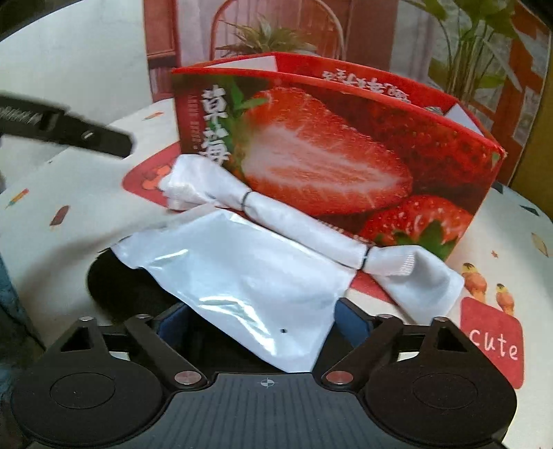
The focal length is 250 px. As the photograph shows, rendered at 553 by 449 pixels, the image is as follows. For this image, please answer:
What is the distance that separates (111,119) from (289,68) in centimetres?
105.3

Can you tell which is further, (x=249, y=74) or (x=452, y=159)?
(x=249, y=74)

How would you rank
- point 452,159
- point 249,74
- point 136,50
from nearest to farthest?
1. point 452,159
2. point 249,74
3. point 136,50

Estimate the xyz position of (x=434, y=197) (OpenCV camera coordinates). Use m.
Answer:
(0.133, -0.034, 0.166)

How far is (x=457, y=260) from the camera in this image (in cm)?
21.3

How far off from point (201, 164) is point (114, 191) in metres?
0.125

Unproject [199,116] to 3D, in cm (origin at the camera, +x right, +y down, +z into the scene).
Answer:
(-6.6, -12.8, 23.9)

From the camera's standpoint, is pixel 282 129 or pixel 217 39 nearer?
pixel 282 129

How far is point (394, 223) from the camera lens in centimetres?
20.2

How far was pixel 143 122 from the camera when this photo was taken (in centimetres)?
44.7

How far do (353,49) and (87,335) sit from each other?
69.6cm

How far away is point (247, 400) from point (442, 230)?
0.671 ft

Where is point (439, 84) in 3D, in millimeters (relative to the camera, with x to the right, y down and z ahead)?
(409, -364, 412)

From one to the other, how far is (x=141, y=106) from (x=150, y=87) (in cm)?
12.6

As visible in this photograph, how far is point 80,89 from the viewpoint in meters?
0.798

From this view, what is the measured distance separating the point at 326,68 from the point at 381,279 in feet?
1.093

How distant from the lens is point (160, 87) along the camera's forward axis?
82.7 centimetres

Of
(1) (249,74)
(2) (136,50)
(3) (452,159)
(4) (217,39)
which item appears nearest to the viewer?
(3) (452,159)

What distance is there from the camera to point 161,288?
15.8 cm

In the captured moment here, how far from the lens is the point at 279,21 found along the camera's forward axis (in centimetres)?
49.6

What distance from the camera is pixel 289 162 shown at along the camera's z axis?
22.1 cm

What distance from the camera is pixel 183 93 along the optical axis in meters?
0.228
